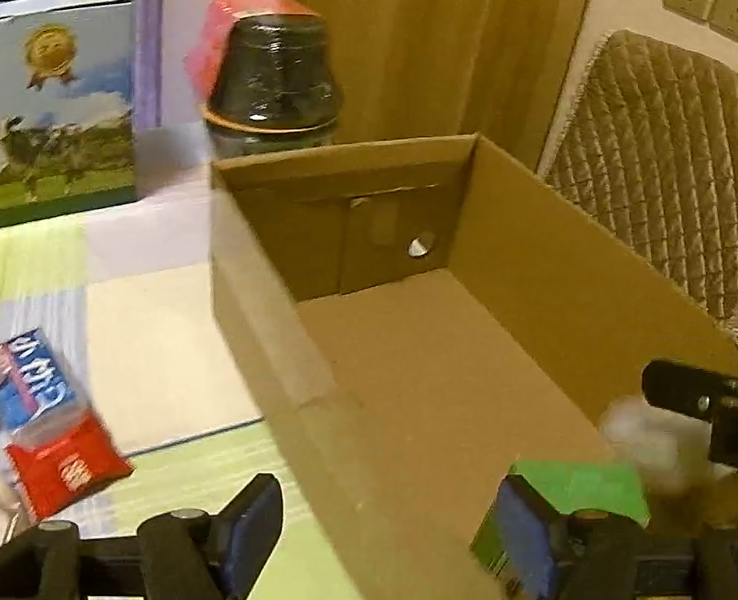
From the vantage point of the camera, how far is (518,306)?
0.45 metres

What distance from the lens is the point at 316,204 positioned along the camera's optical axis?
1.347ft

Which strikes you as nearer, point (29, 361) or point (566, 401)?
point (29, 361)

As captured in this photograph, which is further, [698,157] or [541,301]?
[698,157]

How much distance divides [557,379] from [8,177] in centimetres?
48.5

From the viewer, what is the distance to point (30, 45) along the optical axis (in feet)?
1.32

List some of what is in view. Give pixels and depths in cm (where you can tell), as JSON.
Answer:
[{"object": "green spray carton", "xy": [575, 486]}, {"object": "open cardboard box", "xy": [258, 277], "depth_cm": 30.1}, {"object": "quilted chair", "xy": [689, 163], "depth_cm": 69.2}, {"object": "black jar", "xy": [273, 75], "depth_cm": 48.3}]

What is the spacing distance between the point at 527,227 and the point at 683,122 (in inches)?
17.21

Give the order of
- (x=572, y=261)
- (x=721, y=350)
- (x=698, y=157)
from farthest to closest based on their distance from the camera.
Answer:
1. (x=698, y=157)
2. (x=572, y=261)
3. (x=721, y=350)

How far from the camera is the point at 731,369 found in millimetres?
291

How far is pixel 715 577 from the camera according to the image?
0.07m

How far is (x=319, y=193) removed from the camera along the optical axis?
16.00 inches

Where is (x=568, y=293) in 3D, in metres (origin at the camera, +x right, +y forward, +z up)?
(0.136, 0.400, 0.005)

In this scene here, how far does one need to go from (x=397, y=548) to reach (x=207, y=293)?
29.1 cm

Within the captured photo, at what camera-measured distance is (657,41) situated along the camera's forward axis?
71.8 cm

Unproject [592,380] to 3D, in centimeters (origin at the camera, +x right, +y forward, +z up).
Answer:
(15.2, 39.4, -5.4)

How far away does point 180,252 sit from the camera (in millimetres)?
493

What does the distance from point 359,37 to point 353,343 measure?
1.512 feet
